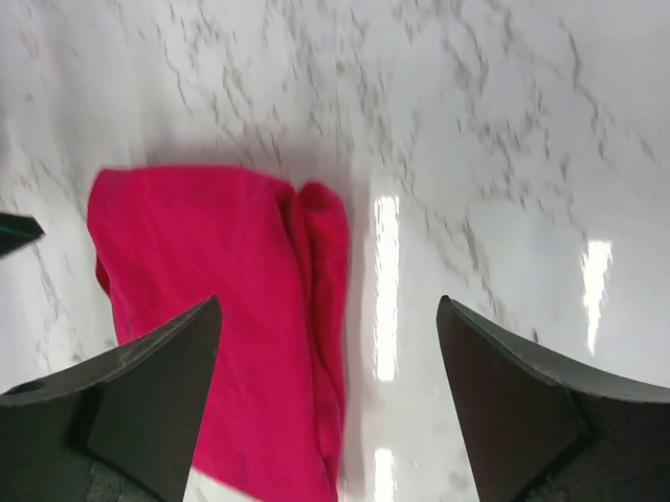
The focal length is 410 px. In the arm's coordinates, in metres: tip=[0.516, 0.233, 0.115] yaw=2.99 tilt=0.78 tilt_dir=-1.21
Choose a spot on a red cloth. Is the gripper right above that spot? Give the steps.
Red cloth: at (182, 234)
Spot straight below the gripper: (403, 256)
Error right in the image ≈ -0.128 m
Error up in the image ≈ 0.010 m
Image right, in the arm's axes = (cos(yaw), sin(yaw)) = (cos(2.99), sin(2.99)) = (-0.989, 0.151)
Image up, in the arm's axes = (-sin(yaw), cos(yaw)) = (-0.151, -0.989)
Move = error right * image right + error up * image up = -0.128 * (-0.989, 0.151) + 0.010 * (-0.151, -0.989) = (0.125, -0.029) m
New position = tip + move = (0.516, 0.233) + (0.125, -0.029) = (0.641, 0.204) m
Length of the move = sqrt(0.125^2 + (-0.029)^2) = 0.128 m
Lined up (within 0.02 m)? 0.128 >= 0.02, so no
